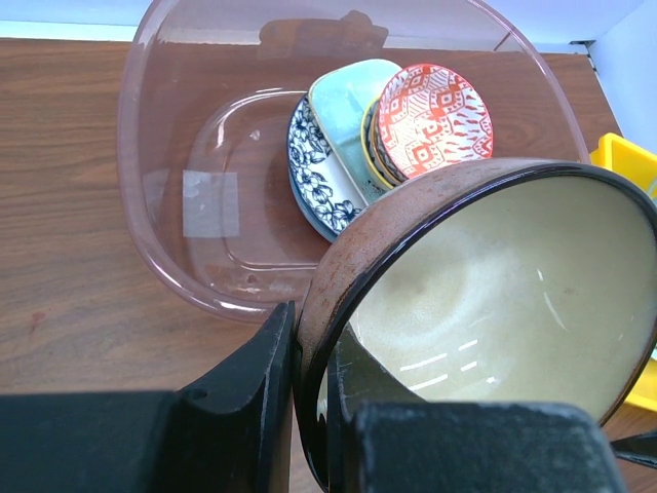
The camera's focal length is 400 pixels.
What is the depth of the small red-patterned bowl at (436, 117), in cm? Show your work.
Real size ≈ 10.0 cm
Edges: (379, 130), (483, 102)
Size in pixels = sqrt((483 - 379)^2 + (130 - 102)^2) = 108 px
Distance from the camera = focal length * real size / size in pixels = 400 * 10.0 / 108 = 37.0 cm
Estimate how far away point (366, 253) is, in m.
0.100
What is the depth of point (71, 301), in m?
0.357
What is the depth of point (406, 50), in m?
0.454
